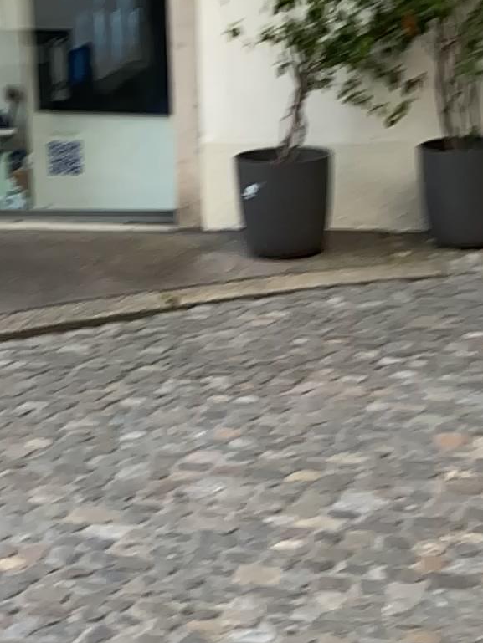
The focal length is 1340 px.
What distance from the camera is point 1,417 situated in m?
4.85

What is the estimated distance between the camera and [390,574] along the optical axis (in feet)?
11.2

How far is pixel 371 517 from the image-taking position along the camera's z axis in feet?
12.4

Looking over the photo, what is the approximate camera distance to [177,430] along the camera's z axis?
4.61m
